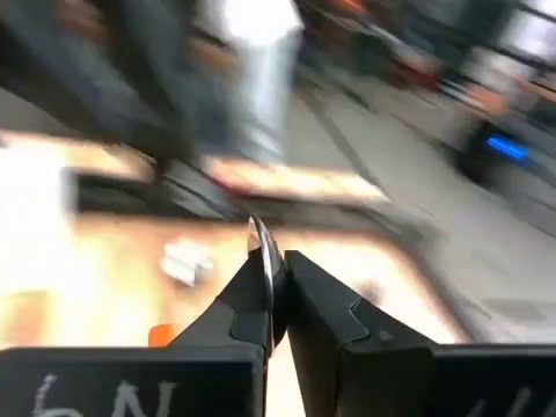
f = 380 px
the point at column 401, row 56 z distance from camera ... 469 centimeters
the point at column 414, row 26 camera range ... 453 centimeters
distance camera to the point at column 316, row 148 ... 310 centimeters
the point at column 329, row 35 depth (from camera) ... 434 centimeters
foreground pick, the point at column 528, row 83 vs the point at column 292, row 200 ... the point at column 292, row 200
